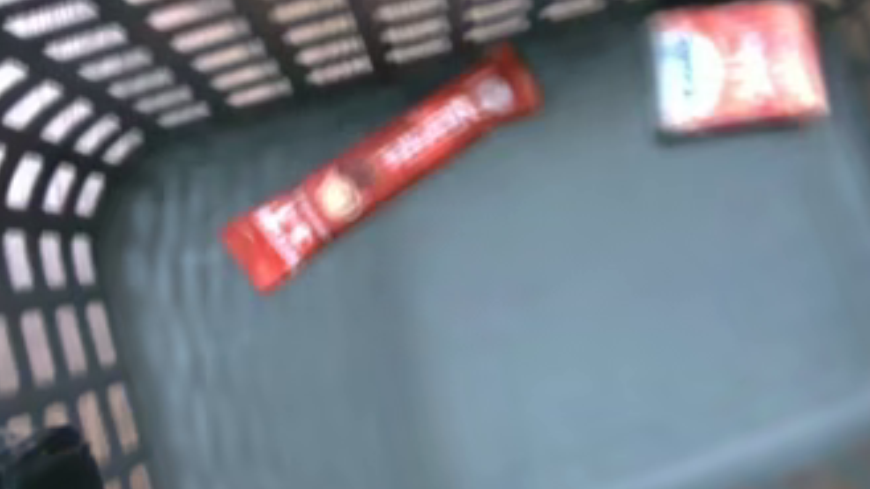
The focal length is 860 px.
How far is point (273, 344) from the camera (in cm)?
38.4
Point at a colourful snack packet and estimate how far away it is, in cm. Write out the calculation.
Position in the image: (308, 218)
Edge pixels: (241, 263), (524, 69)
Size in the image = √((524 − 241)² + (263 − 69)²) = 343 px
Real size ≈ 15.5 cm
Depth = focal length × real size / size in the image = 860 × 15.5 / 343 = 38.9 cm
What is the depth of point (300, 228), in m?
0.383
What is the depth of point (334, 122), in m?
0.398
